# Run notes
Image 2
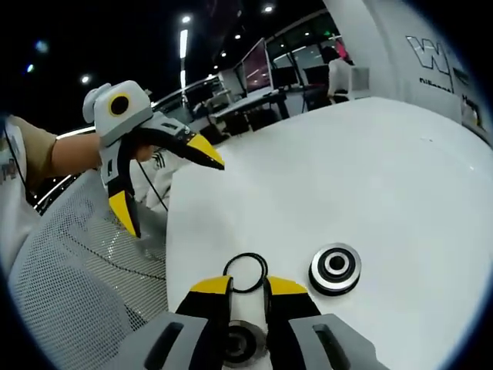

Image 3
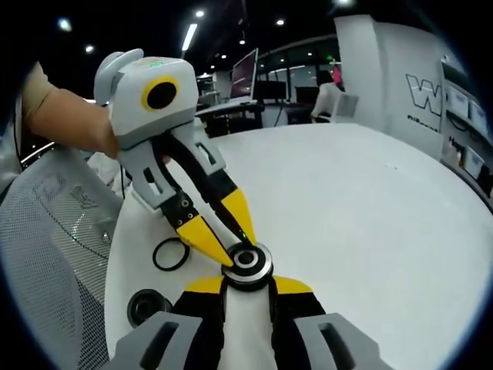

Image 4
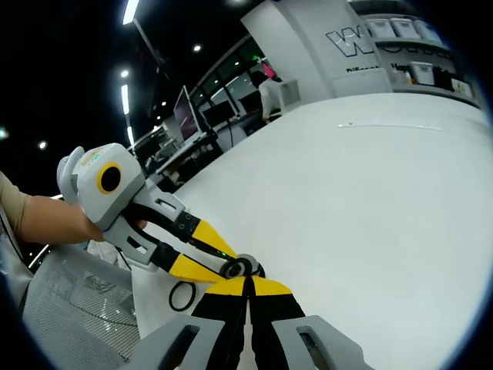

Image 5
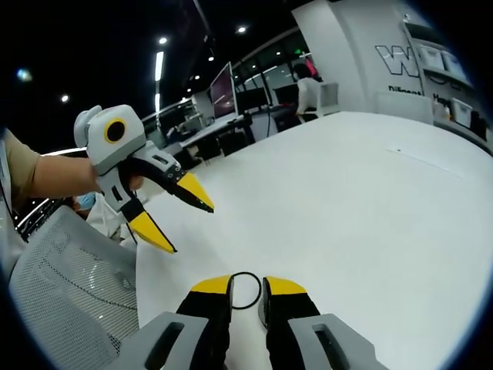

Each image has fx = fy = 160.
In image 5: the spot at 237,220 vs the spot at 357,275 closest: the spot at 357,275
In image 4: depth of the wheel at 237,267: 0.136 m
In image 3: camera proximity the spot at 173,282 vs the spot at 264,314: the spot at 264,314
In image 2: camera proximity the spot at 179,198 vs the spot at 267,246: the spot at 267,246
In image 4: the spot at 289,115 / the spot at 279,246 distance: 0.802 m
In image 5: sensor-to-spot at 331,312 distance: 0.098 m
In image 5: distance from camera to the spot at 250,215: 0.245 m
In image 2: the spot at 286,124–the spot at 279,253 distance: 0.454 m
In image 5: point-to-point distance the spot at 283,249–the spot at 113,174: 0.214 m
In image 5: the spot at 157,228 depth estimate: 0.126 m
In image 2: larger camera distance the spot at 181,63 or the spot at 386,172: the spot at 181,63
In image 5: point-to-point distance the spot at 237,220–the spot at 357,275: 0.178 m
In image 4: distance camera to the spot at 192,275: 0.119 m
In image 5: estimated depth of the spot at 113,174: 0.137 m
